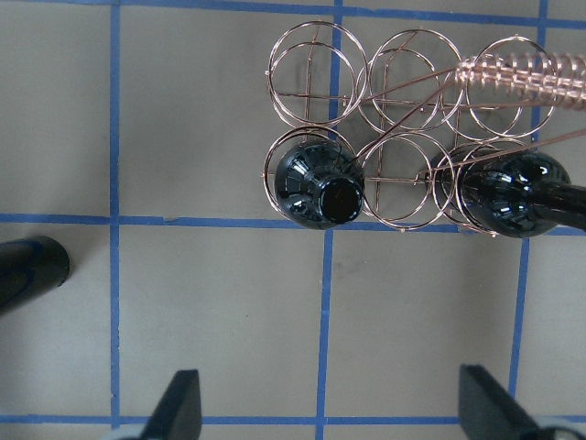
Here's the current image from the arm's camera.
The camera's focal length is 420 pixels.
So is the coil-wrapped handle near 522,77 left of the fingers, or right of them?
right
So is the basket near 403,110 left of the fingers, or right of them?
right
How far in front of the tool tip does the basket near 403,110 sit along the tool axis, ignoring sideways offset in cm?
33.6 cm
How far forward along the approach axis does the coil-wrapped handle near 522,77 sit relative to the gripper's fingertips in cm?
1.7 cm
Q: Based on the wrist camera image, which vertical direction must the end effector shift to point directly at the coil-wrapped handle near 522,77?
up
